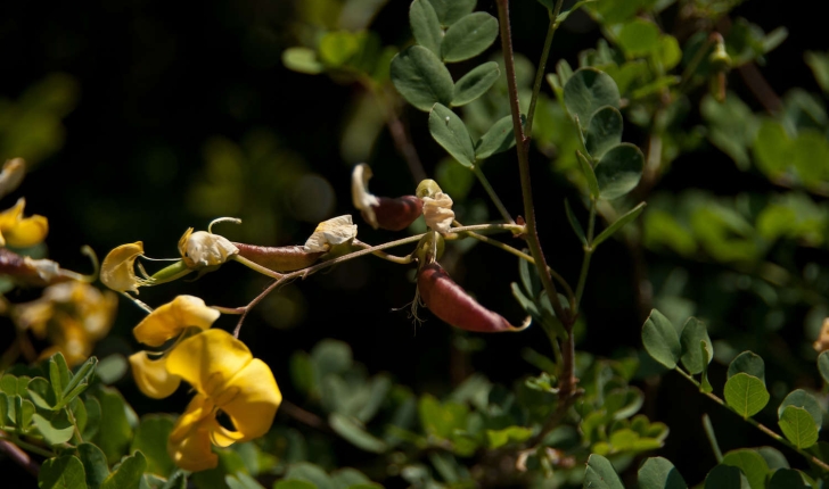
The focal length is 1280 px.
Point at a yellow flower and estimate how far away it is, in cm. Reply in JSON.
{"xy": [213, 395], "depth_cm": 28.6}
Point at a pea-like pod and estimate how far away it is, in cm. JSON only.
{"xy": [458, 304], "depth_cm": 28.7}
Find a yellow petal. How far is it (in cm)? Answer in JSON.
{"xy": [208, 361], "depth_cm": 28.2}
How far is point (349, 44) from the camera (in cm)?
41.8
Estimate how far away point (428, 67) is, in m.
0.316
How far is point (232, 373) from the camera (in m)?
0.283
